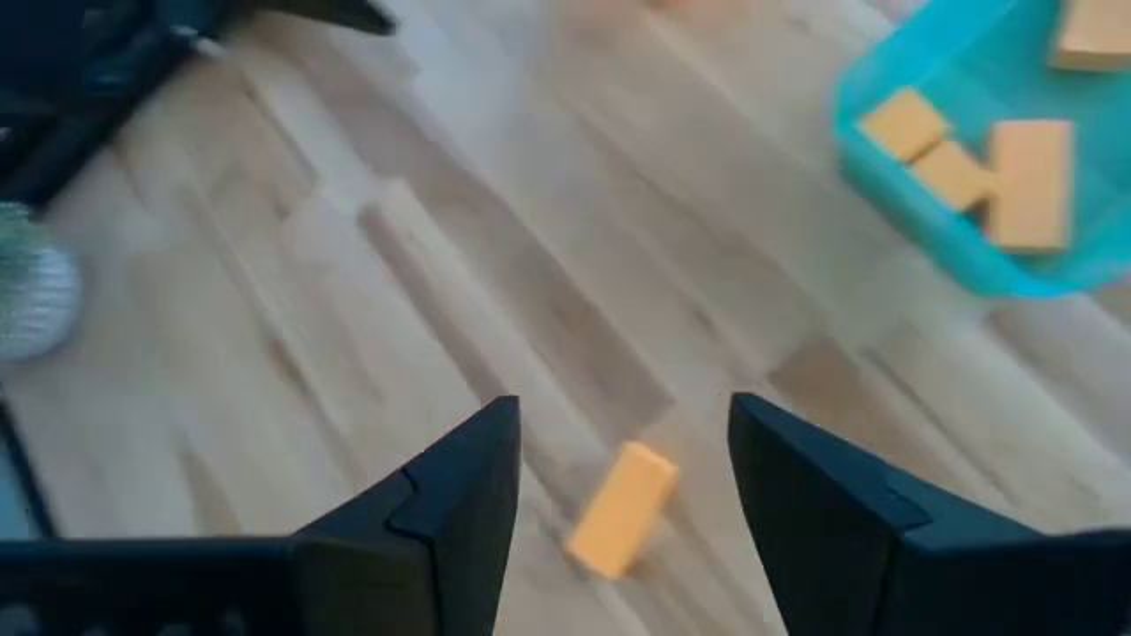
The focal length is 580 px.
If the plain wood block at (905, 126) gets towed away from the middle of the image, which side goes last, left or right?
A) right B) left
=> B
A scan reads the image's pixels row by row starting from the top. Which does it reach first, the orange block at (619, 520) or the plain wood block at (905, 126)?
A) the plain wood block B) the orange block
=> A
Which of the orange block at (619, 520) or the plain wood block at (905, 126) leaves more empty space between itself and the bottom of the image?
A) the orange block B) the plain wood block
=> B
